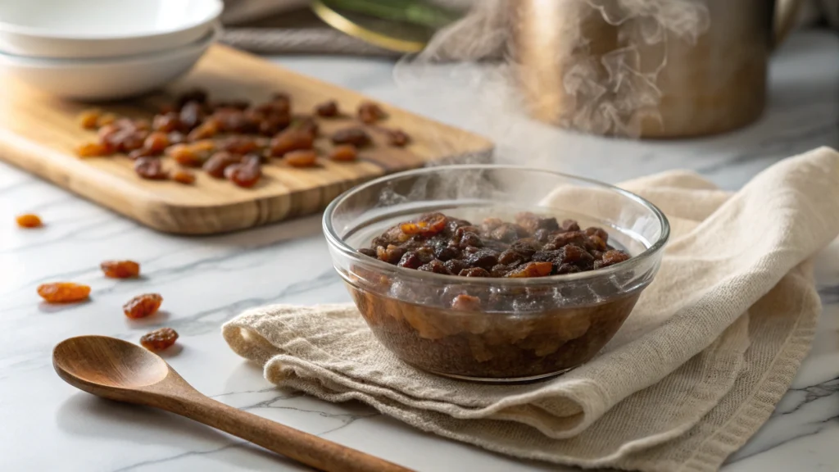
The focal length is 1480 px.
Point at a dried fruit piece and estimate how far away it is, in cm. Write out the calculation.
Position in the image: (64, 292)
Endpoints: (38, 292), (90, 292)
Apparent span = 90 - 38 = 52 px
True span ≈ 2.2 cm
Depth = focal length · true span / apparent span = 1480 · 2.2 / 52 = 62.6 cm
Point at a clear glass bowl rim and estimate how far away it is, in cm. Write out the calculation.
Position in the image: (492, 282)
Endpoints: (323, 227), (668, 237)
Apparent span = √((668 - 323)² + (237 - 227)²) = 345 px
True span ≈ 12.4 cm
Depth = focal length · true span / apparent span = 1480 · 12.4 / 345 = 53.2 cm
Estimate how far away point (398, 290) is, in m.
0.524
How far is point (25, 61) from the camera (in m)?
0.813
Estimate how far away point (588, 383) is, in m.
0.506
